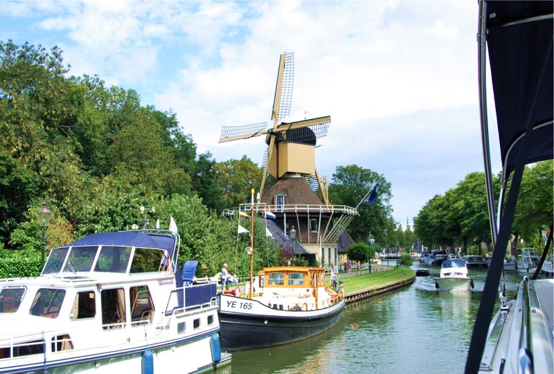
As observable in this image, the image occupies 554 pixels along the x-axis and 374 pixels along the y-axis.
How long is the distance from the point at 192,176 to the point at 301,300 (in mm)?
40852

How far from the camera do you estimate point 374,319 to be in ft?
99.7

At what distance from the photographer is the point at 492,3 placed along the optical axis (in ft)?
14.8

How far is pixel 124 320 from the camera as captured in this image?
13.8 m

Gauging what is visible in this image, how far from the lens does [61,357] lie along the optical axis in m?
11.6

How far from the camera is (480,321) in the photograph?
9.27 ft

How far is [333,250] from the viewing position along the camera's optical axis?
198ft

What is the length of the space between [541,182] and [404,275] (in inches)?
720

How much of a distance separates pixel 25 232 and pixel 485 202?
6550 cm

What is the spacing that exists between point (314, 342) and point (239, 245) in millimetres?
17437

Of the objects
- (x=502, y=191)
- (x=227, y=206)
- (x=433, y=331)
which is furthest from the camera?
(x=227, y=206)

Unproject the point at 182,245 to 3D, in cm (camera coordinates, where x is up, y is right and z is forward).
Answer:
(-356, -576, 3056)

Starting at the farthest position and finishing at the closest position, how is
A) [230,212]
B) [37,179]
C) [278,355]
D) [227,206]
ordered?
[227,206]
[230,212]
[37,179]
[278,355]

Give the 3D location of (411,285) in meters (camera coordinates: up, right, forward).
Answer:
(-10.77, 14.80, 55.16)

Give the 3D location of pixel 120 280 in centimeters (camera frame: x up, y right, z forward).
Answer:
(-258, -430, 1381)

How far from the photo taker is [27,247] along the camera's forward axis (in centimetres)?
2727

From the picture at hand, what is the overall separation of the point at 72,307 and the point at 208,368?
5.91 metres

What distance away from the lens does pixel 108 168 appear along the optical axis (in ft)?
146

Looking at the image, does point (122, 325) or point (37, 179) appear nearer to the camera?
point (122, 325)

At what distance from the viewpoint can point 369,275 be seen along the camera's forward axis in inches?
2147

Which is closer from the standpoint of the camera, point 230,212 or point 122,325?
point 122,325

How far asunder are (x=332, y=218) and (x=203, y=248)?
87.4 feet
